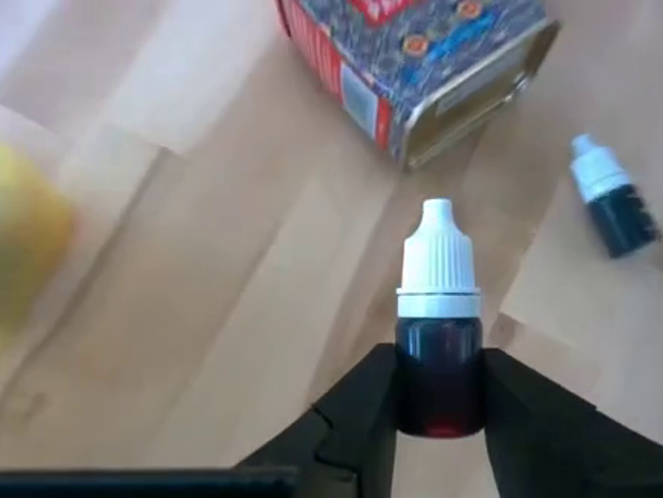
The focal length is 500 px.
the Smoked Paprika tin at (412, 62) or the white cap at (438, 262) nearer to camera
white cap

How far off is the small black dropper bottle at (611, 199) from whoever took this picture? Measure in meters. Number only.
0.179

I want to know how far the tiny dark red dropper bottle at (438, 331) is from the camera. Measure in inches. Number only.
3.8

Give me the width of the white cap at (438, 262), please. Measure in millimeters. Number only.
14

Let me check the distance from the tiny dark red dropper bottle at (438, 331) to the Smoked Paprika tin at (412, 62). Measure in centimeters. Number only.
9.9

